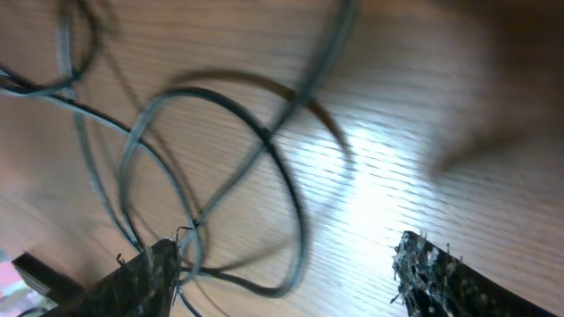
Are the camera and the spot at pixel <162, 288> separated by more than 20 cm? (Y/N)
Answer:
N
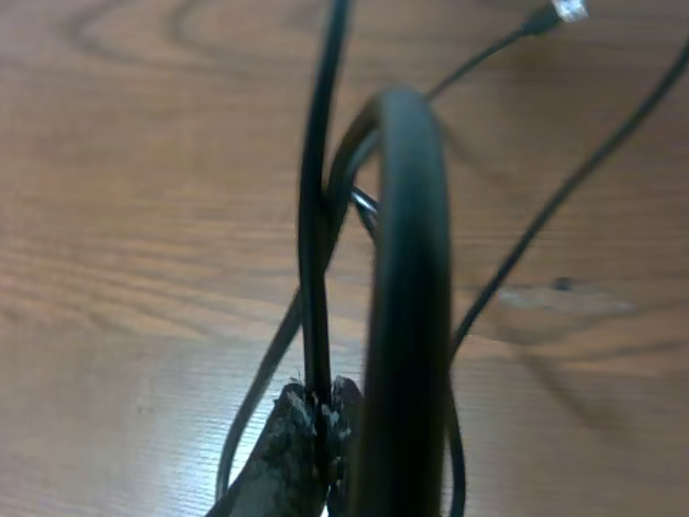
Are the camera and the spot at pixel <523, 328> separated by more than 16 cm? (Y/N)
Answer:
Y
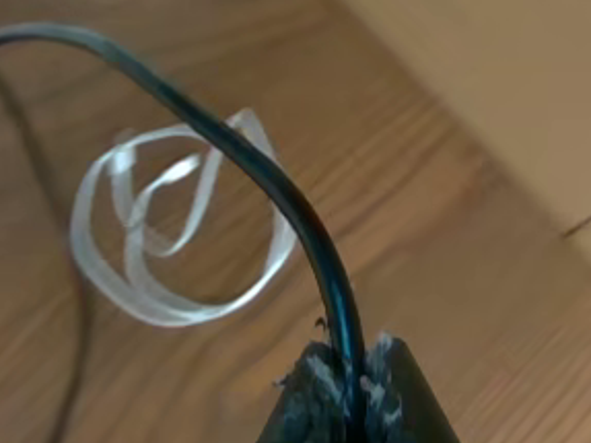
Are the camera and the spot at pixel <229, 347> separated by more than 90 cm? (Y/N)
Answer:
N
